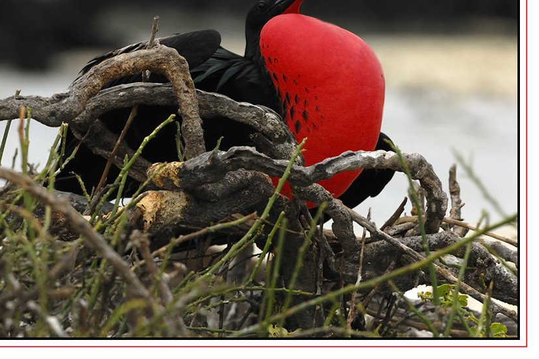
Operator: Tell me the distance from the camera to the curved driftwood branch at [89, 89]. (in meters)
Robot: 1.32 meters
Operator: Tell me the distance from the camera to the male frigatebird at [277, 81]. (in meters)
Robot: 1.38 meters
